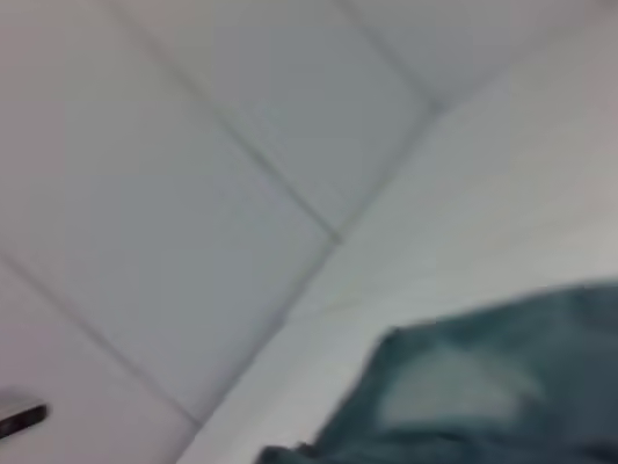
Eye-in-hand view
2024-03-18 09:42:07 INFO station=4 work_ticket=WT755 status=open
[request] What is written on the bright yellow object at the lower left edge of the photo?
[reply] The object there is black and pale grey, not yellow, and no writing is legible.
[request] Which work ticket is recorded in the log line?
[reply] WT755
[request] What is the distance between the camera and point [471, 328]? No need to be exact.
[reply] 60 cm
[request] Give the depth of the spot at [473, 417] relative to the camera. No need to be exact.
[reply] 49 cm
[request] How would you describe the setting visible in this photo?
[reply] Pale grey panels separated by darker seams adjoin a plain white surface.
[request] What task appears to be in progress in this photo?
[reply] The task appears to involve handling a piece of dark teal fabric.
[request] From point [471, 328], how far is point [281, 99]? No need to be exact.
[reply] 71 cm
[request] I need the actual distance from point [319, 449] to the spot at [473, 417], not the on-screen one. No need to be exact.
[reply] 21 cm
